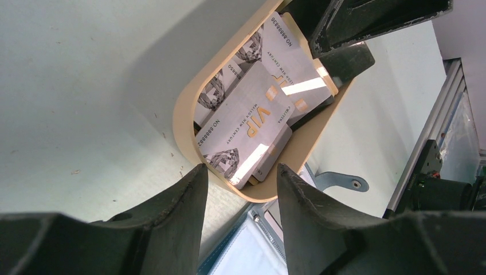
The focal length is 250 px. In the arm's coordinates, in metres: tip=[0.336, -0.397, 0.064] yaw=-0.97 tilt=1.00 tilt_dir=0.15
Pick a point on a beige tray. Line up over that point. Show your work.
Beige tray: pixel (260, 193)
Spot straight below the gripper: (218, 163)
Gap right in the image: about 0.030 m
Gap up in the image: about -0.024 m
Image right, in the arm's axes = (cos(yaw), sin(yaw)) = (cos(-0.97), sin(-0.97)) = (0.565, -0.825)
Image up, in the arm's axes = (-sin(yaw), cos(yaw)) = (0.825, 0.565)
Move = gap right * image right + gap up * image up = 0.030 * (0.565, -0.825) + (-0.024) * (0.825, 0.565) = (-0.003, -0.038) m
Target = tip + move = (0.336, -0.397) + (-0.003, -0.038) = (0.333, -0.435) m
Distance to move = sqrt((-0.003)^2 + (-0.038)^2) = 0.038 m
Already lined up (within 0.02 m)? 0.038 >= 0.02, so no
